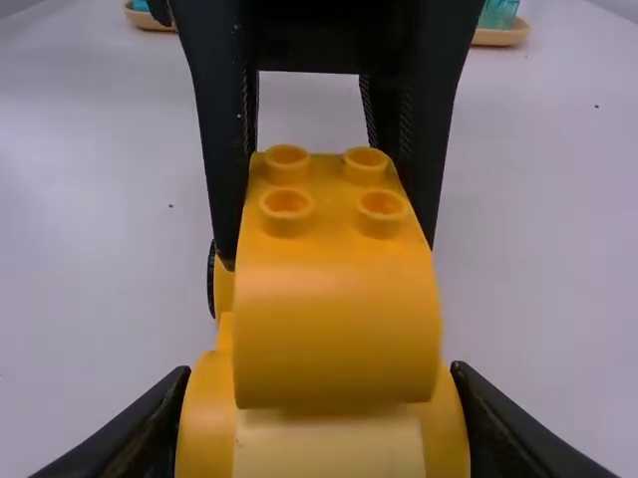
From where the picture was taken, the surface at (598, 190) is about 0.19 metres away.
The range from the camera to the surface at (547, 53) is 0.35 metres.
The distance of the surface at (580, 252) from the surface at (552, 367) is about 0.06 metres.
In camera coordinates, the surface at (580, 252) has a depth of 0.16 metres.
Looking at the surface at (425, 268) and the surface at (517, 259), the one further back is the surface at (517, 259).
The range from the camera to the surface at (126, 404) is 0.10 metres.
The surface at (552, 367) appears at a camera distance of 0.12 metres.
